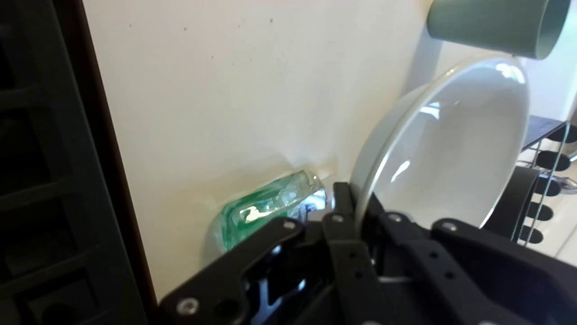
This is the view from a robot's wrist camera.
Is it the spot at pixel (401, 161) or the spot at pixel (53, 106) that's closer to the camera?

the spot at pixel (53, 106)

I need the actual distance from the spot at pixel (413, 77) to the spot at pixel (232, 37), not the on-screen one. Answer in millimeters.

277 mm

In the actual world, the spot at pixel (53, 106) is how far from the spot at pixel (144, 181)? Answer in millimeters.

90 mm

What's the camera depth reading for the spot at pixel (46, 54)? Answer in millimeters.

164 mm

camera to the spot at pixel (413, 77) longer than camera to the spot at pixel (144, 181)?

yes

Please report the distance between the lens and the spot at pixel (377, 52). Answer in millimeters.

378 mm

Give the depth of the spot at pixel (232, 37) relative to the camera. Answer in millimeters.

259 mm

